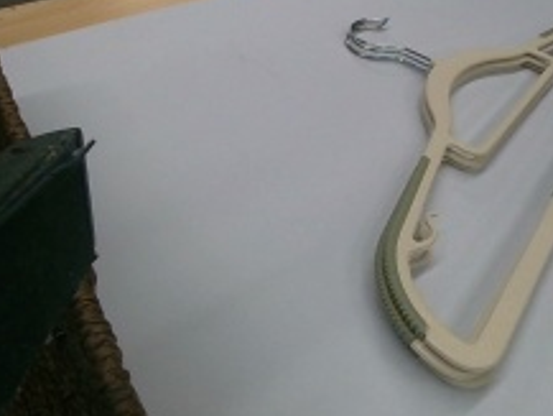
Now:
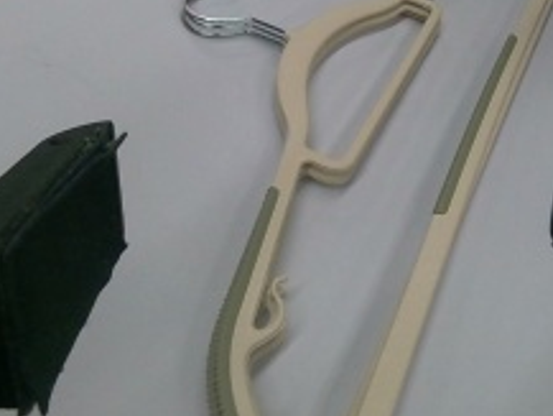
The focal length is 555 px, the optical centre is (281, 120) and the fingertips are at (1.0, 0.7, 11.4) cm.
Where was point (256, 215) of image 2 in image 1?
[411, 172]
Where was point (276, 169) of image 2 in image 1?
[426, 146]
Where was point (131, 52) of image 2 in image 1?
[307, 59]
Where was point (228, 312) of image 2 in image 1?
[392, 228]
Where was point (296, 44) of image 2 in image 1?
[441, 69]
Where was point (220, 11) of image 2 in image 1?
[376, 42]
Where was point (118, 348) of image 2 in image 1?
[304, 239]
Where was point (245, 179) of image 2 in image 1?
[400, 152]
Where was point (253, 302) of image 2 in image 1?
[412, 224]
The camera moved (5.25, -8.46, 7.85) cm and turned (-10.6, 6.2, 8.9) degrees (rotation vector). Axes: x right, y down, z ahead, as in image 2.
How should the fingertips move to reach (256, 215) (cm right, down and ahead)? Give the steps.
In image 1: (411, 172)
Lens distortion: small
Corrected for the turn = (411, 172) rotated by (10.6, -6.2, -8.9) degrees = (348, 54)
Parallax in y = 54 - 215 = -161 px
Pixels from centre = 54 - 120 = -66 px
Depth = (focal length * move down - pixels from centre * move ahead) / parallax = (555 * (-8.46) - (-66) * 7.85) / (-161) = (-4695.3 - (-518.1)) / (-161) = -4177.2 / (-161) = 25.9 cm
Right of the camera = (x - centre x) * depth / focal length = (256 - 281) * 25.9 / 555 = -1.2 cm
Down from the camera = (y - centre y) * depth / focal length = (215 - 120) * 25.9 / 555 = 4.4 cm
Offset = (right, down, depth) - fingertips = (-1.2, 4.4, 25.9) - (1.0, 0.7, 11.4) = (-2.2, 3.7, 14.5) cm
Between the fingers? no
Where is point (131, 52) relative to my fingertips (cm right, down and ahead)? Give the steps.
In image 1: (307, 59)
Lens distortion: small
Corrected for the turn = (307, 59) rotated by (10.6, -6.2, -8.9) degrees = (228, -47)
Parallax in y = -47 - 52 = -99 px
Pixels from centre = -47 - 120 = -167 px
Depth = (focal length * move down - pixels from centre * move ahead) / parallax = (555 * (-8.46) - (-167) * 7.85) / (-99) = (-4695.3 - (-1310.95)) / (-99) = -3384.35 / (-99) = 34.2 cm
Right of the camera = (x - centre x) * depth / focal length = (131 - 281) * 34.2 / 555 = -9.2 cm
Down from the camera = (y - centre y) * depth / focal length = (52 - 120) * 34.2 / 555 = -4.2 cm
Offset = (right, down, depth) - fingertips = (-9.2, -4.2, 34.2) - (1.0, 0.7, 11.4) = (-10.2, -4.9, 22.8) cm
Between the fingers? no
